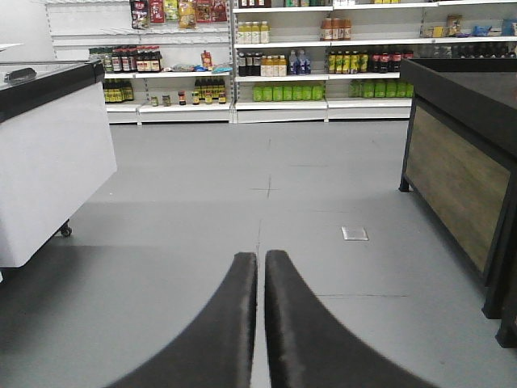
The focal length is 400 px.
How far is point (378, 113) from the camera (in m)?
3.836
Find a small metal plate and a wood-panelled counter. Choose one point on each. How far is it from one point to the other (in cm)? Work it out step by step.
Small metal plate: at (355, 233), depth ≈ 197.2 cm
Wood-panelled counter: at (452, 177), depth ≈ 167.6 cm
Gap across the image ≈ 42.7 cm
Depth gap = 197.2 − 167.6 = 29.6 cm
Total distance = √(gap across the image² + depth gap²) = √(42.7² + 29.6²) = 52.0 cm
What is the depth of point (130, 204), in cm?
233.1
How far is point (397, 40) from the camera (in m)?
3.634
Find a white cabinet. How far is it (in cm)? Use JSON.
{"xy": [48, 177], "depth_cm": 136.6}
